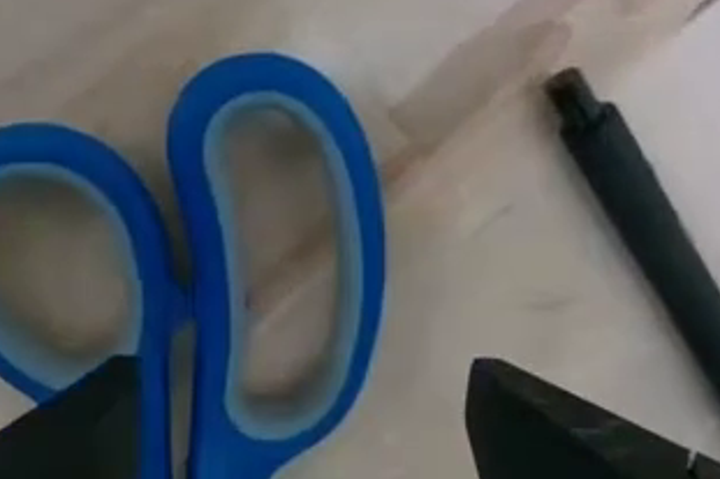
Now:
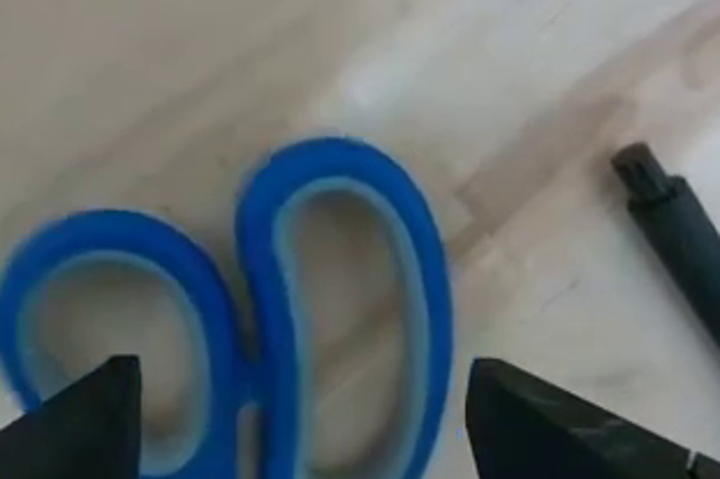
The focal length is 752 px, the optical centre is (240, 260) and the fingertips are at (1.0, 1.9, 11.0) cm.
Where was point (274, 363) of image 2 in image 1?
[206, 286]
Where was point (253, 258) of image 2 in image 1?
[184, 176]
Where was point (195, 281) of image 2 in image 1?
[125, 197]
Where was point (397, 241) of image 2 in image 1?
[330, 163]
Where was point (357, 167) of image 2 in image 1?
[289, 84]
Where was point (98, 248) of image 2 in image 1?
[25, 162]
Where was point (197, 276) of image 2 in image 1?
[127, 193]
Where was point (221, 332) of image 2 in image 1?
[151, 251]
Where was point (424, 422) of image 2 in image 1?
[357, 347]
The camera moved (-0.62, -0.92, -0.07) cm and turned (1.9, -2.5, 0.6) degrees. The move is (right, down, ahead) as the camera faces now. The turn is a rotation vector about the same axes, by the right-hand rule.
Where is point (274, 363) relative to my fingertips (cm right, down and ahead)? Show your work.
Same point in image 1: (206, 286)
Lens distortion: small
Corrected for the turn = (206, 286) rotated by (-1.9, 2.5, -0.6) degrees = (239, 311)
Parallax in y = 311 - 363 = -52 px
Pixels from centre = 311 - 260 = 51 px
Depth = (focal length × move down - pixels from centre × move ahead) / parallax = (752 × (-0.92) - 51 × (-0.07)) / (-52) = (-691.84 - (-3.57)) / (-52) = -688.27 / (-52) = 13.2 cm
Right of the camera = (x - centre x) × depth / focal length = (274 - 240) × 13.2 / 752 = 0.6 cm
Down from the camera = (y - centre y) × depth / focal length = (363 - 260) × 13.2 / 752 = 1.8 cm
Offset = (right, down, depth) - fingertips = (0.6, 1.8, 13.2) - (1.0, 1.9, 11.0) = (-0.4, -0.1, 2.2) cm
Would closing now pinch that exact spot? no
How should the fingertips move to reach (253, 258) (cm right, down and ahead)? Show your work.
Same point in image 1: (184, 176)
Lens distortion: small
Corrected for the turn = (184, 176) rotated by (-1.9, 2.5, -0.6) degrees = (216, 202)
Parallax in y = 202 - 258 = -56 px
Pixels from centre = 202 - 260 = -58 px
Depth = (focal length × move down - pixels from centre × move ahead) / parallax = (752 × (-0.92) - (-58) × (-0.07)) / (-56) = (-691.84 - 4.06) / (-56) = -695.9 / (-56) = 12.4 cm
Right of the camera = (x - centre x) × depth / focal length = (253 - 240) × 12.4 / 752 = 0.2 cm
Down from the camera = (y - centre y) × depth / focal length = (258 - 260) × 12.4 / 752 = 0.0 cm
Offset = (right, down, depth) - fingertips = (0.2, 0.0, 12.4) - (1.0, 1.9, 11.0) = (-0.8, -1.9, 1.4) cm
Would closing now pinch that exact spot? no
